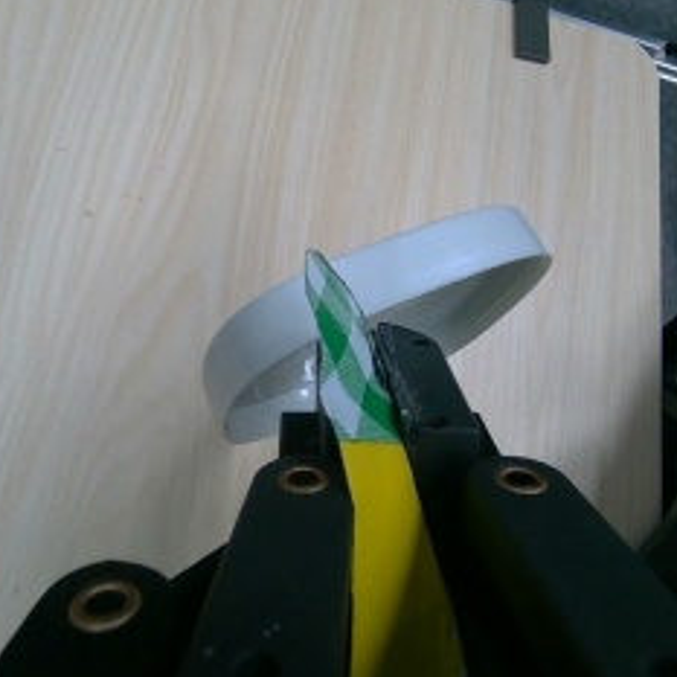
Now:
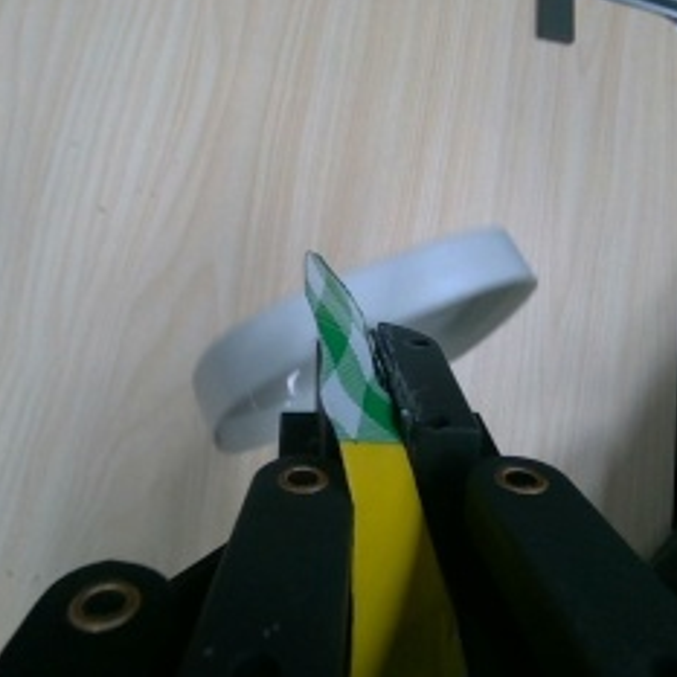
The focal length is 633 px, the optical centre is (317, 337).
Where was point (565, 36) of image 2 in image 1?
[541, 57]
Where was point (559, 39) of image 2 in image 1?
[535, 59]
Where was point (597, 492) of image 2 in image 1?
[592, 492]
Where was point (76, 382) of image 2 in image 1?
[61, 386]
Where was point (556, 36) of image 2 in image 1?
[532, 56]
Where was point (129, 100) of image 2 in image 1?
[117, 108]
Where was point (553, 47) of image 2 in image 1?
[530, 67]
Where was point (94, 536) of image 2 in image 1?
[77, 544]
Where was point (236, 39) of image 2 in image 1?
[224, 52]
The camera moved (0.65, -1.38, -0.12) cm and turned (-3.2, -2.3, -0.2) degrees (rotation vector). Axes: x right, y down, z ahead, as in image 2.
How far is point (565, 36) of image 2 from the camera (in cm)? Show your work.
In image 1: (541, 57)
Lens distortion: small
With the camera's turn undone = (541, 57) rotated by (3.2, 2.3, 0.2) degrees = (578, 10)
Disparity in y = 10 - 36 = -26 px
Pixels from centre = 10 - 337 = -327 px
Depth = (focal length * move down - pixels from centre * move ahead) / disparity = (633 * (-1.38) - (-327) * (-0.12)) / (-26) = (-873.54 - 39.24) / (-26) = -912.78 / (-26) = 35.1 cm
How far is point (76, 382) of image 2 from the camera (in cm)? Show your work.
In image 1: (61, 386)
Lens distortion: small
With the camera's turn undone = (61, 386) rotated by (3.2, 2.3, 0.2) degrees = (91, 349)
Disparity in y = 349 - 382 = -33 px
Pixels from centre = 349 - 337 = 12 px
Depth = (focal length * move down - pixels from centre * move ahead) / disparity = (633 * (-1.38) - 12 * (-0.12)) / (-33) = (-873.54 - (-1.44)) / (-33) = -872.1 / (-33) = 26.4 cm
